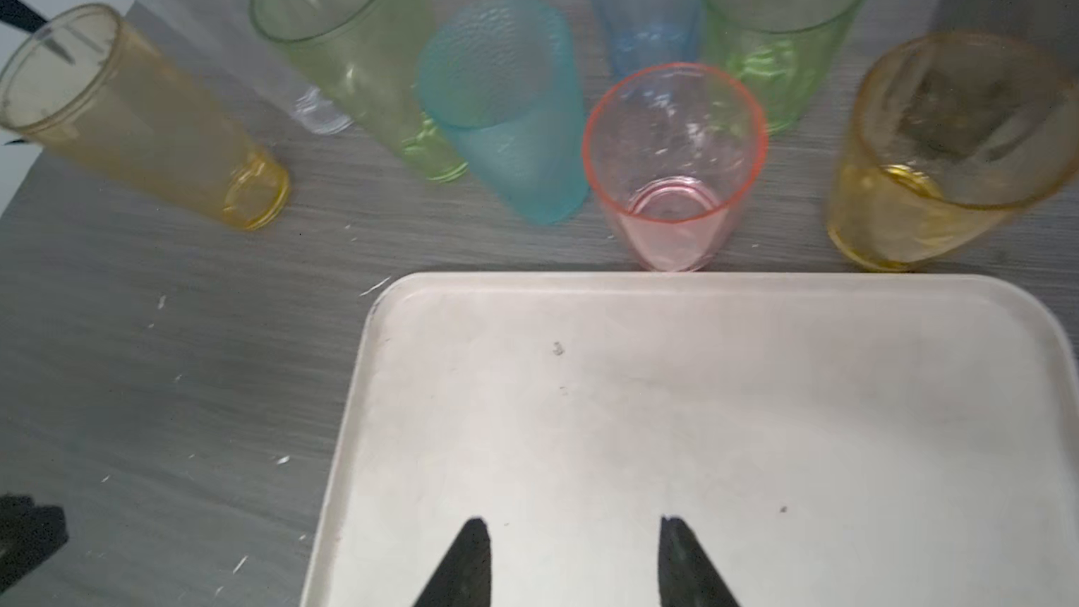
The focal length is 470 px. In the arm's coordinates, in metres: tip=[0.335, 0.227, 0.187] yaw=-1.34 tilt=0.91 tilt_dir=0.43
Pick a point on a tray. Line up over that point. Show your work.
Tray: at (771, 414)
Where the gripper would land: (671, 513)
Offset right in the image ≈ 0.056 m
Offset up in the image ≈ 0.045 m
Image right, in the arm's axes = (cos(yaw), sin(yaw)) = (cos(-1.34), sin(-1.34)) = (0.229, -0.973)
Image up, in the arm's axes = (-sin(yaw), cos(yaw)) = (0.973, 0.229)
Move = offset right × image right + offset up × image up = 0.056 × (0.229, -0.973) + 0.045 × (0.973, 0.229) = (0.057, -0.044) m
New position = tip + move = (0.335, 0.227) + (0.057, -0.044) = (0.392, 0.183) m
Length of the move = √(0.057² + (-0.044)²) = 0.072 m
Lined up already (within 0.02 m)? 0.072 ≥ 0.02, so no
